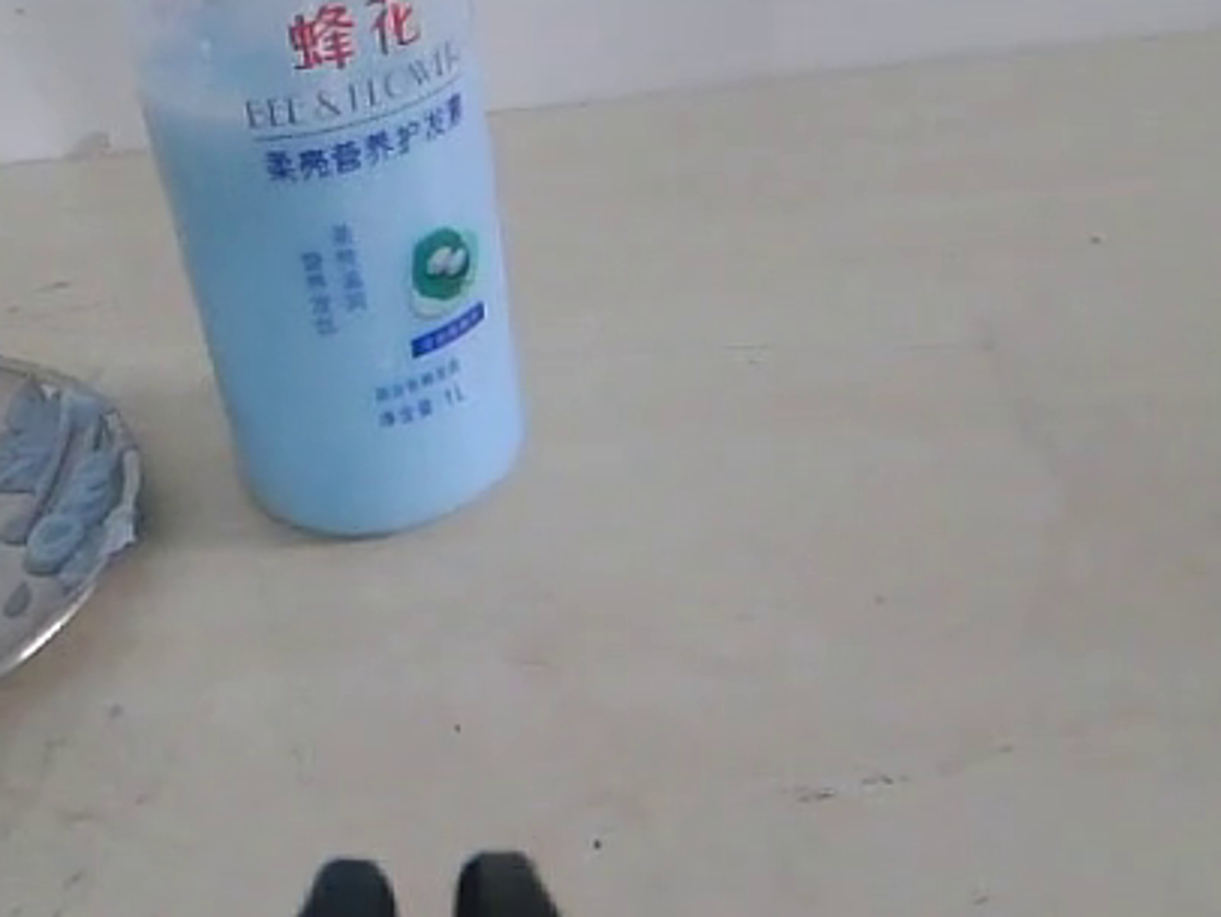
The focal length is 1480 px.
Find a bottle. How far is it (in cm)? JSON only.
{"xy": [305, 49], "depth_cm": 33.7}
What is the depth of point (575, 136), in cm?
62.7
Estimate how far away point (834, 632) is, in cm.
37.2
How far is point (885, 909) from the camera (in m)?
0.307
